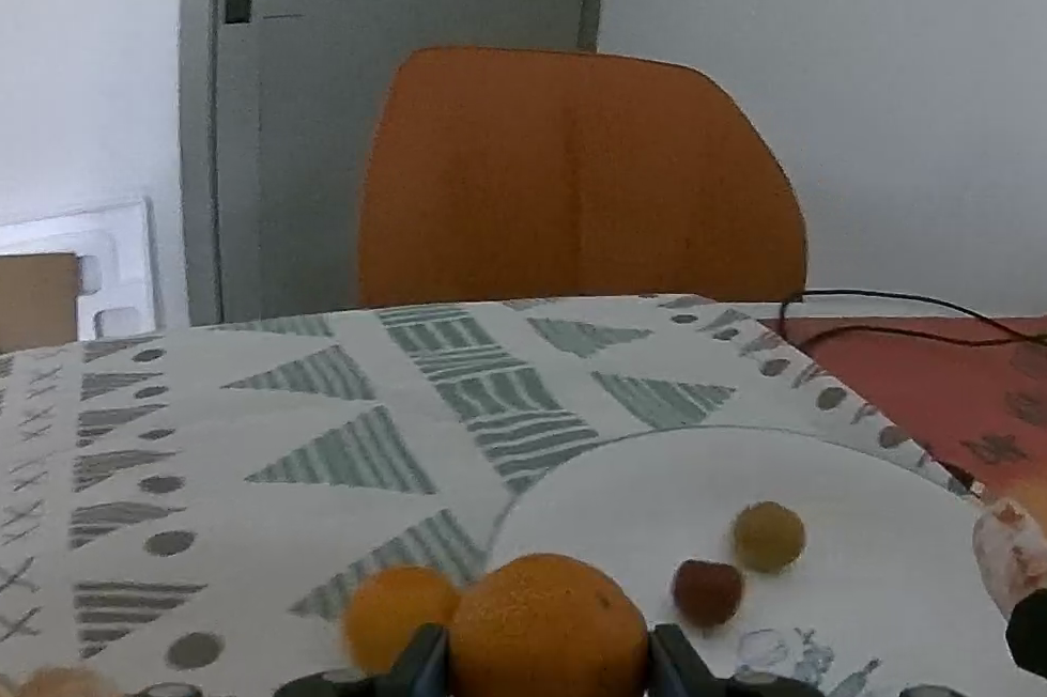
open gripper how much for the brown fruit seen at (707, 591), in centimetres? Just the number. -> 2.4
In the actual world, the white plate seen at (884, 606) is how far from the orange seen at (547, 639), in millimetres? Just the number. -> 200
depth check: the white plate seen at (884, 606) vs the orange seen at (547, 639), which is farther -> white plate
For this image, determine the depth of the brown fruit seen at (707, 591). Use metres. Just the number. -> 0.262
